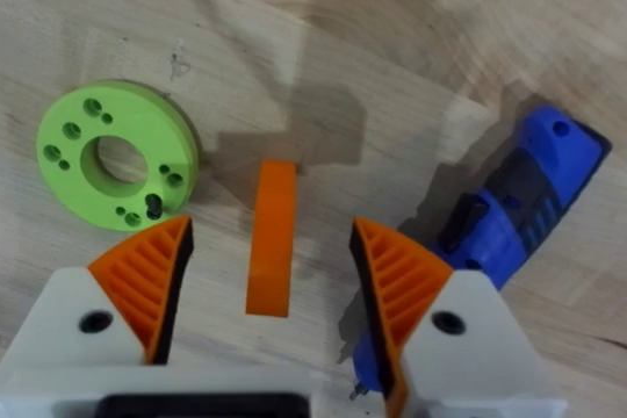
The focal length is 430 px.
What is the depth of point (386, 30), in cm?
21.4
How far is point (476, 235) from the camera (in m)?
0.23
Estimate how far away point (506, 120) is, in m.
0.23
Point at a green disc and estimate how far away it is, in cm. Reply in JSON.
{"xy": [112, 108], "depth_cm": 22.2}
